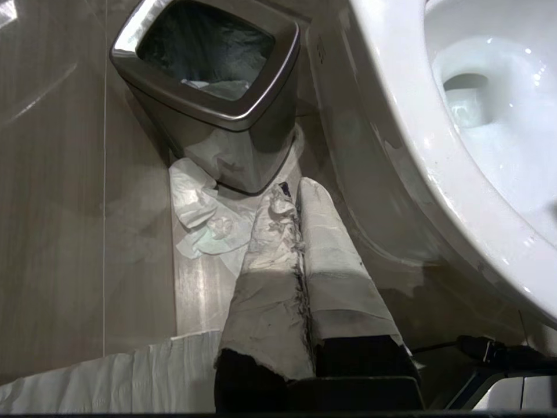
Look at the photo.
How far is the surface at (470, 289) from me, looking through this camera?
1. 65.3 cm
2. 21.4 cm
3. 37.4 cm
1.
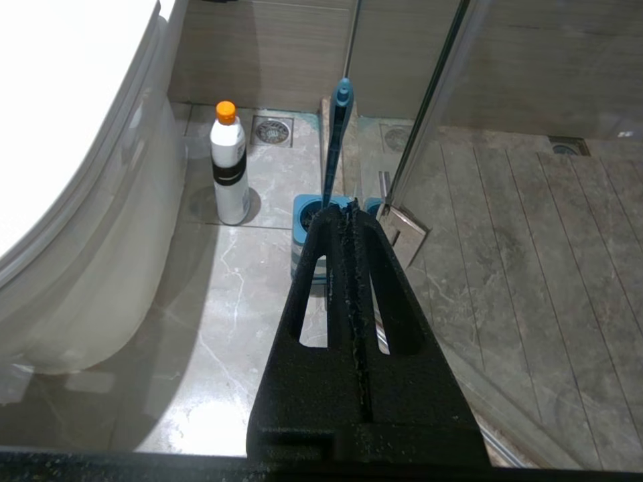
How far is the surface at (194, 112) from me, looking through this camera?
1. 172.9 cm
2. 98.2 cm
2.
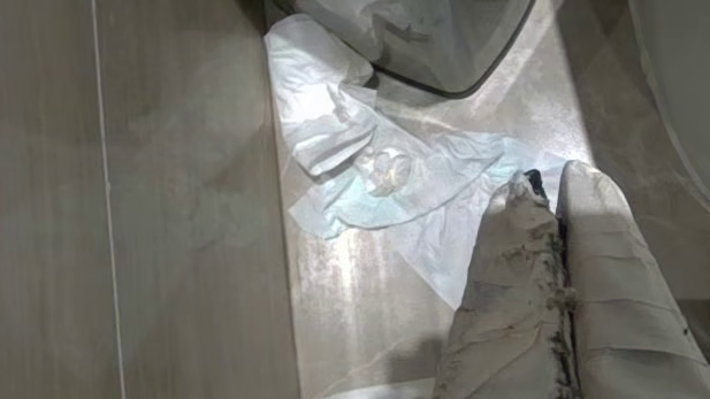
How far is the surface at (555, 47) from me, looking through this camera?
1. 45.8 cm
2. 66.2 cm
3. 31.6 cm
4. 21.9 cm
2.
